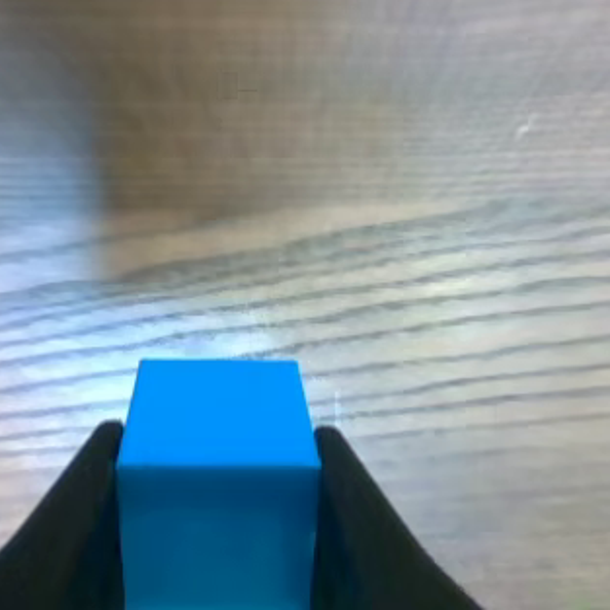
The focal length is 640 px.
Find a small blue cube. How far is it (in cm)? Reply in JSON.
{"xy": [219, 462], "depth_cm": 8.3}
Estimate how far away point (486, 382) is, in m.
0.180
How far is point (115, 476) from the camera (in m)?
0.084
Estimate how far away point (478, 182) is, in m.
0.162
